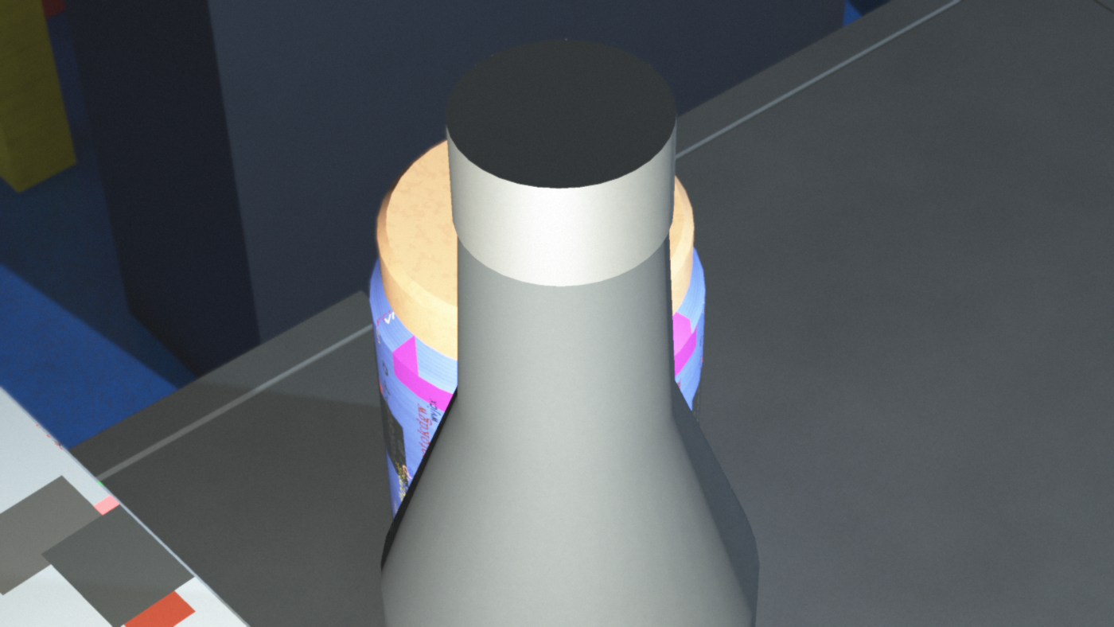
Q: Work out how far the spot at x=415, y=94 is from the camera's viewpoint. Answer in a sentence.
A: The camera's distance to the spot at x=415, y=94 comes out to 224.4 cm.
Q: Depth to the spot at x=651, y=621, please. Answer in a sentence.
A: The distance between the lens and the spot at x=651, y=621 is 33.8 cm.
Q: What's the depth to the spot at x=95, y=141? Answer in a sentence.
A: Measured from the camera, the spot at x=95, y=141 is 239.0 cm away.
